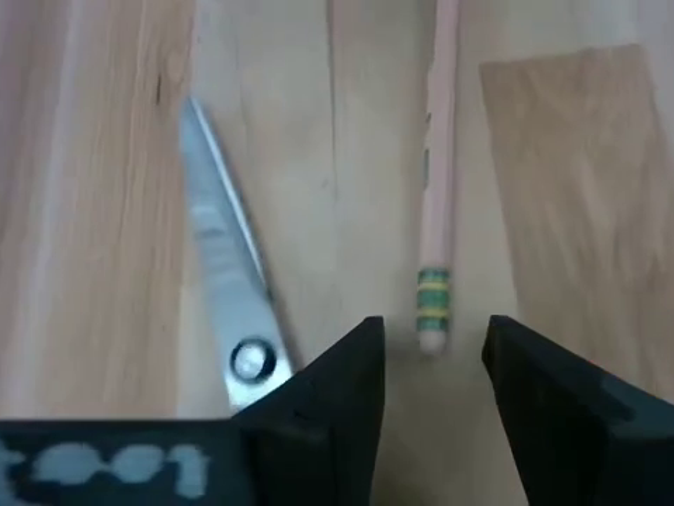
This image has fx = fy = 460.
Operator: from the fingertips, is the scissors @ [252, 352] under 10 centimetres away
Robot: Yes
